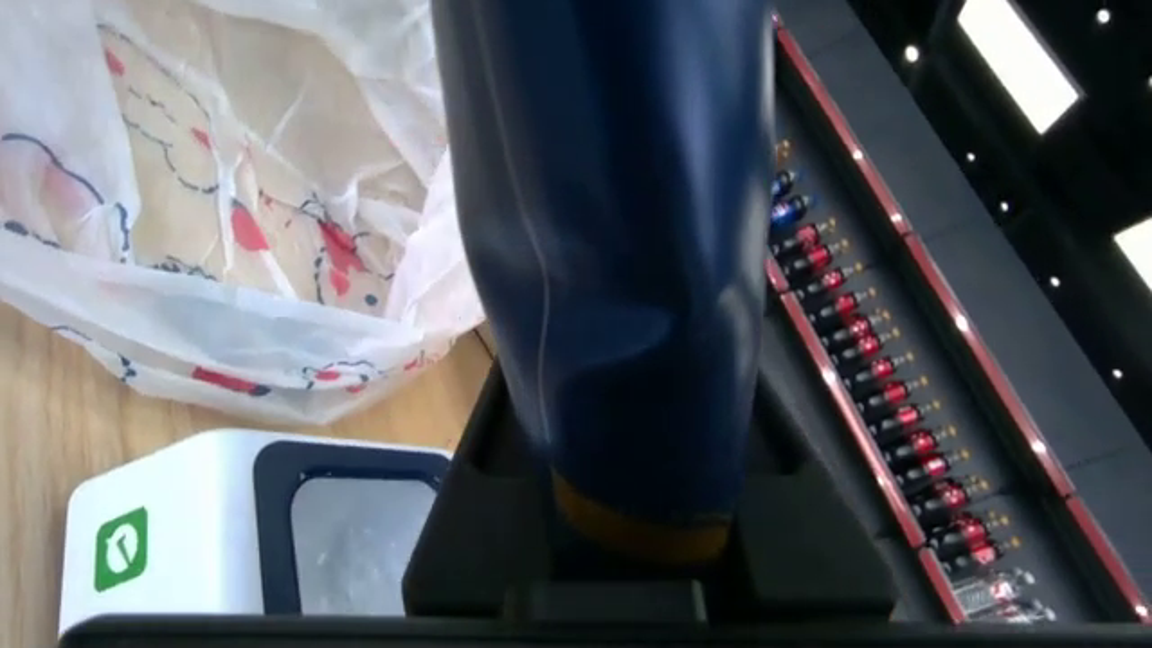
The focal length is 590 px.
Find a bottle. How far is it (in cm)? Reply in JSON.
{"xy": [994, 591], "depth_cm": 166.8}
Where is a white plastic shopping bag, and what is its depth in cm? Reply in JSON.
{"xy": [229, 236], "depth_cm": 28.7}
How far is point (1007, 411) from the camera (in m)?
1.72
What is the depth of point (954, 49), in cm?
307.3
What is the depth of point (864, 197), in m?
1.96
